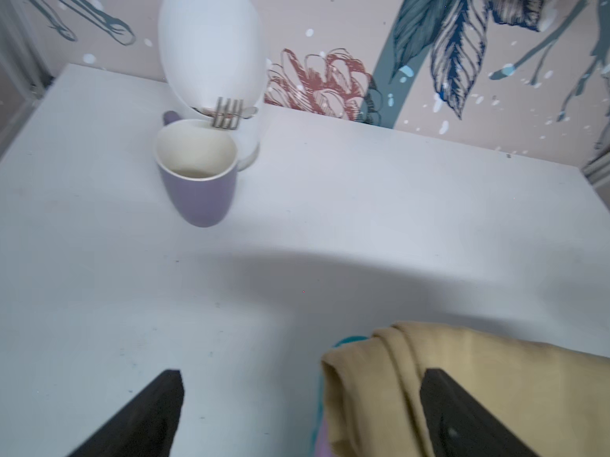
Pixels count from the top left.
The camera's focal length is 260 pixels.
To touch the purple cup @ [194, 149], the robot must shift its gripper 12.8 cm left, 2.8 cm up and 25.3 cm forward.
